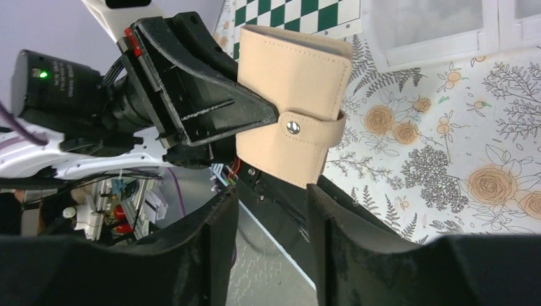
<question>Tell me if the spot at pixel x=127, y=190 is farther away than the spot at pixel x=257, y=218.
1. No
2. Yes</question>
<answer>2</answer>
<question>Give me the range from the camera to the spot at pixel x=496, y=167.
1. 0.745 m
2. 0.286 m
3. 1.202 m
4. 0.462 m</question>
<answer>2</answer>
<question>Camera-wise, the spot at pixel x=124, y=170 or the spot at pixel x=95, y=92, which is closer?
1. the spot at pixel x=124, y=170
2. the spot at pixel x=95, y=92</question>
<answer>2</answer>
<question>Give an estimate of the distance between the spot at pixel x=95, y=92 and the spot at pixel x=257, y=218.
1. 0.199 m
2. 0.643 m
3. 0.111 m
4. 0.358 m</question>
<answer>4</answer>
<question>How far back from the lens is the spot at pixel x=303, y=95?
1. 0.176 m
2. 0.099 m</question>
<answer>1</answer>
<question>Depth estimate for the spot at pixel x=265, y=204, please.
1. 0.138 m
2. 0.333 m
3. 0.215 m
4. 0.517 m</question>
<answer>4</answer>
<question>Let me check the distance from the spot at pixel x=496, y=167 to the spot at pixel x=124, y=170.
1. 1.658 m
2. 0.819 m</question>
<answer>2</answer>
